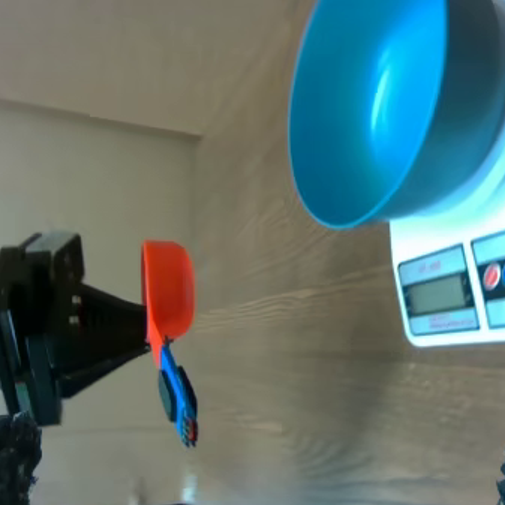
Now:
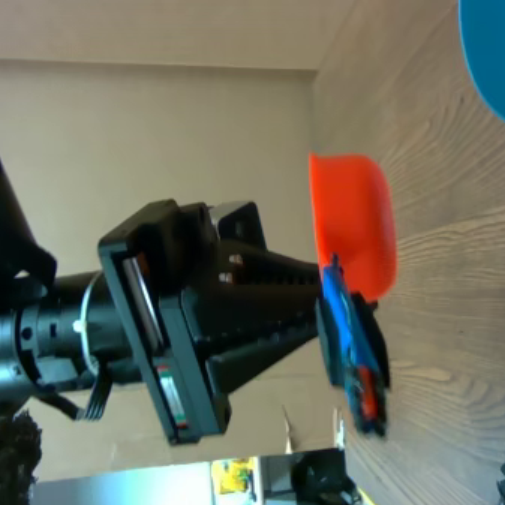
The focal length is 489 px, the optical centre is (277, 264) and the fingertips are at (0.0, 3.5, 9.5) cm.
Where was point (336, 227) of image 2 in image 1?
[159, 299]
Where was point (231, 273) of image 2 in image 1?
[77, 315]
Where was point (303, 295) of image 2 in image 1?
[127, 335]
